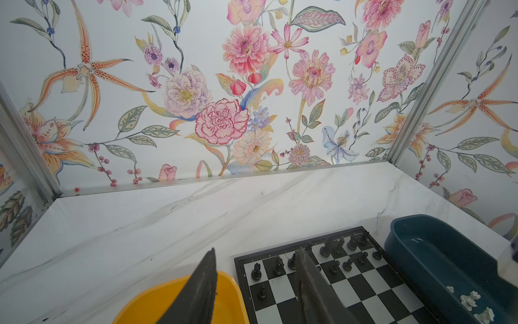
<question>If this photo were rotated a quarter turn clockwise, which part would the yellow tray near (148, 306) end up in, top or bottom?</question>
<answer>top</answer>
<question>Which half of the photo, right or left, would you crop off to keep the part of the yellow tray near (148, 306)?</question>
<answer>right</answer>
